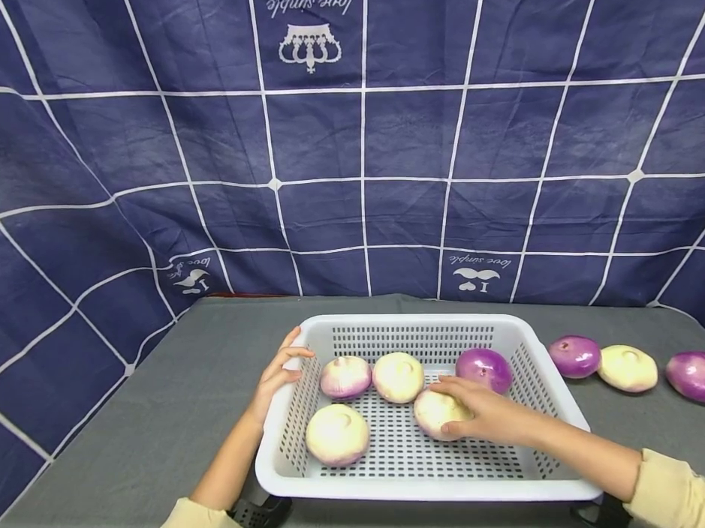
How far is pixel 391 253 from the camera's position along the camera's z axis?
70.8cm

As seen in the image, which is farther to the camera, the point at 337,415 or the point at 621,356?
the point at 621,356

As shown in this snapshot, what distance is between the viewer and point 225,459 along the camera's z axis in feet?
1.281

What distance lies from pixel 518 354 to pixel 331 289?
0.404m

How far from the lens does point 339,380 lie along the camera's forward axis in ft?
1.609

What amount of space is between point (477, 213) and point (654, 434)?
16.93 inches

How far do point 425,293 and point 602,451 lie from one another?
0.475 meters

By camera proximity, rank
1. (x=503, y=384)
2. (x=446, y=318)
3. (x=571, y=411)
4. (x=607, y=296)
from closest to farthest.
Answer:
(x=571, y=411), (x=503, y=384), (x=446, y=318), (x=607, y=296)

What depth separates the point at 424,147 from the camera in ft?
1.846

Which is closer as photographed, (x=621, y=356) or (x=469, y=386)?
(x=469, y=386)

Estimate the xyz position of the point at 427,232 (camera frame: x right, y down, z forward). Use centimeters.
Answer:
(14.5, -6.7, 65.5)

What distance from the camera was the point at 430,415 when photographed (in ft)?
1.423

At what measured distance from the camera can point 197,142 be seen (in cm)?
57.0

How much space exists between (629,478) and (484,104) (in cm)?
51.2

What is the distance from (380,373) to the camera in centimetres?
48.9

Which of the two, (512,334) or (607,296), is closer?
(512,334)

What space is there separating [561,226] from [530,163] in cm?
14.9

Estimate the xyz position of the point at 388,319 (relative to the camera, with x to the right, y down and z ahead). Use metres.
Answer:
(0.058, 0.097, 0.536)

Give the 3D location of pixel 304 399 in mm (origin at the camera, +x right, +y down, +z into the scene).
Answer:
(-63, 201, 468)

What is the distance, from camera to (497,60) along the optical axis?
0.461 m

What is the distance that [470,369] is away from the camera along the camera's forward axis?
1.604 ft

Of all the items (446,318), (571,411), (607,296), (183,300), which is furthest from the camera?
(183,300)

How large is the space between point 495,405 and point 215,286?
61.4 centimetres
